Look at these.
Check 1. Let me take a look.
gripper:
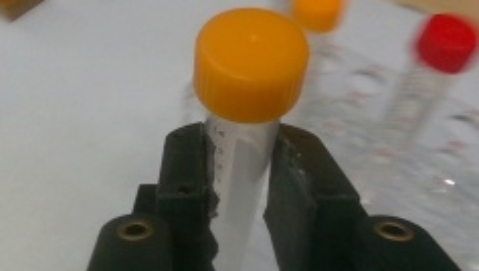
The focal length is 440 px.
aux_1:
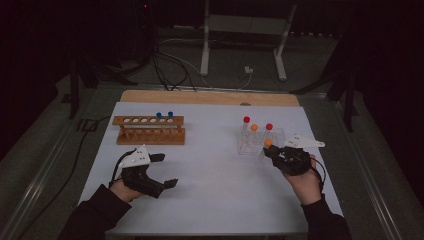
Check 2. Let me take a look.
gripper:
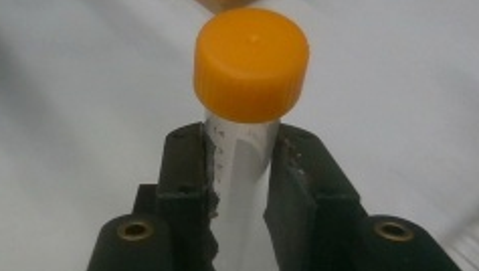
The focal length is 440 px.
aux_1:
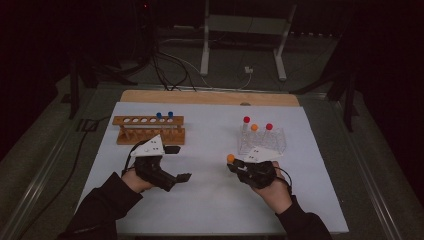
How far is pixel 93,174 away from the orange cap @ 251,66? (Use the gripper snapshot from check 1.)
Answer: 211 millimeters.
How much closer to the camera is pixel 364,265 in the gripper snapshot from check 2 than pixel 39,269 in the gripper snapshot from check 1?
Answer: 146 millimeters.
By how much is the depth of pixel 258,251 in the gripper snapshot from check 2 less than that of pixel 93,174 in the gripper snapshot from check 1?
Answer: 37 millimeters.
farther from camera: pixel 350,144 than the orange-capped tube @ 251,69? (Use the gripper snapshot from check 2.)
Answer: Yes.
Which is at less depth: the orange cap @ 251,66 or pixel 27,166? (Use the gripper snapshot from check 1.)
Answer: The orange cap @ 251,66.
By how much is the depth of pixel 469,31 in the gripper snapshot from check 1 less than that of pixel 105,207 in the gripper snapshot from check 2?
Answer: 65 millimeters.
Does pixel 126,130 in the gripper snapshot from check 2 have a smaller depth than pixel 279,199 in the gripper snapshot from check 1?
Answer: No.
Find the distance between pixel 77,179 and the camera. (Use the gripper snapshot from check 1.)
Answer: 250 millimeters.
